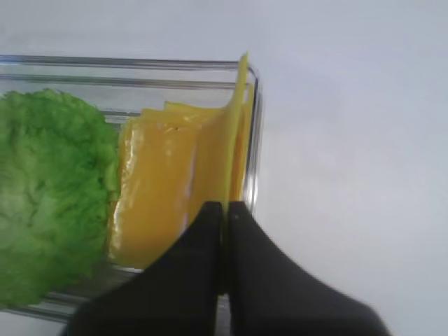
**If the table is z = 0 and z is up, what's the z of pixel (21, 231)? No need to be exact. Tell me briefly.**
It's 2 inches up.

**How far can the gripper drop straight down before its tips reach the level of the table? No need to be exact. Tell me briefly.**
The drop is 4 inches.

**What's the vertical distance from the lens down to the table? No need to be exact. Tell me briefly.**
It's 9 inches up.

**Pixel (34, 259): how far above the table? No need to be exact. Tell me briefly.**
It's 2 inches up.

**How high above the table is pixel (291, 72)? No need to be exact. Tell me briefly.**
It's 0 inches up.

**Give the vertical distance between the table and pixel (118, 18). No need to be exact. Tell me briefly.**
It's 0 inches up.

